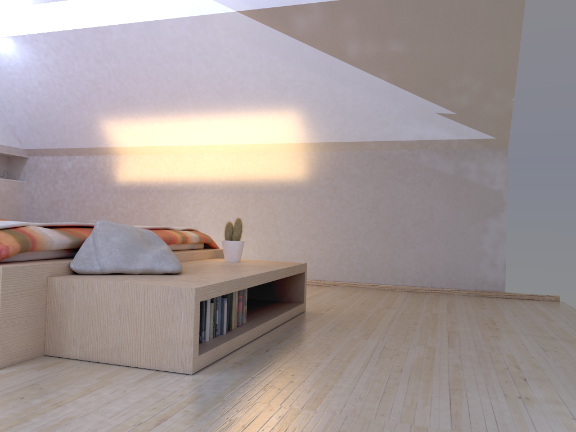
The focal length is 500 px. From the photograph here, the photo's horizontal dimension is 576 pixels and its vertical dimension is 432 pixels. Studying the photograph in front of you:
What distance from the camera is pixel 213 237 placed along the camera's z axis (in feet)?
16.1

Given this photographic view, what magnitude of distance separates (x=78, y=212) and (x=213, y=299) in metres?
3.88

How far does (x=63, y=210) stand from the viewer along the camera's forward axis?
5470 mm

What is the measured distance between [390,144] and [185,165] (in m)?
2.04

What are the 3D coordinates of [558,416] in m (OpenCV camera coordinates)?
(0.79, 0.59, 1.46)

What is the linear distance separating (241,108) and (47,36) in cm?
186

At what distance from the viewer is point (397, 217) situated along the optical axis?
439cm

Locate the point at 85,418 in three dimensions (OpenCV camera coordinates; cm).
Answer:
(-54, 54, 133)

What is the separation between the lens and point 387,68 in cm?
393

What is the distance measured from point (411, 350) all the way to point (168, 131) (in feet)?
11.5

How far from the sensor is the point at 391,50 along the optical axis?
150 inches

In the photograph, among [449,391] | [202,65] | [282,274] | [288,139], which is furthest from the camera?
[288,139]

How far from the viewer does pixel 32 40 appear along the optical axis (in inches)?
180

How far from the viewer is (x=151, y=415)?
137cm

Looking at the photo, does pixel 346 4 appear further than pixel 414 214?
No

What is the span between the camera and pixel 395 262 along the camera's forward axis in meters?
4.38

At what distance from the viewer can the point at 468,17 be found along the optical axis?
353 centimetres

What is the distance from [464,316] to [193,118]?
9.81 feet

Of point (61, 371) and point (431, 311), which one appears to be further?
point (431, 311)

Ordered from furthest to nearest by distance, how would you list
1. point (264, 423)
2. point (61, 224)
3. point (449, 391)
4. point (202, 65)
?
point (202, 65) > point (61, 224) > point (449, 391) > point (264, 423)

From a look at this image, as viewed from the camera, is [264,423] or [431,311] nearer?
[264,423]

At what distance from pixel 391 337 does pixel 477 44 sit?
2353mm

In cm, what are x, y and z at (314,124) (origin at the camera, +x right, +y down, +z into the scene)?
(23, -82, 443)
